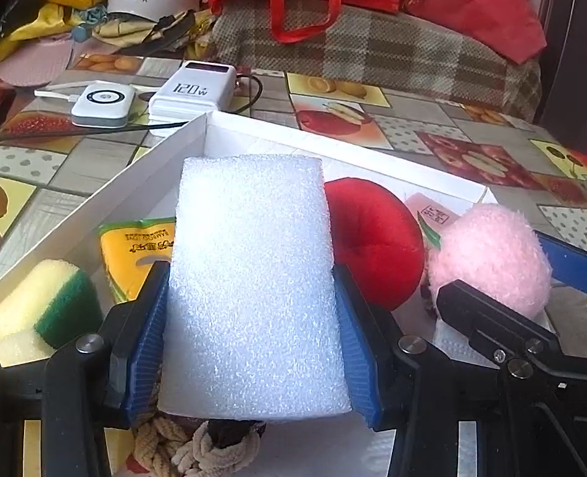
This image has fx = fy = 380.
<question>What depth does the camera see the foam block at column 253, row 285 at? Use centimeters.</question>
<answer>10.8 centimeters</answer>
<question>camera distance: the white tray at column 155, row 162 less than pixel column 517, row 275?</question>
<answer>no</answer>
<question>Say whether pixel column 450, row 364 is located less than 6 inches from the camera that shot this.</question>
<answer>yes</answer>
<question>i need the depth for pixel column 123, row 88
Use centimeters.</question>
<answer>36.5 centimeters</answer>
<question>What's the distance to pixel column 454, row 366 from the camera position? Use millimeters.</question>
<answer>76 millimeters</answer>
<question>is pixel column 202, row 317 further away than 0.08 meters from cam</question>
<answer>yes</answer>
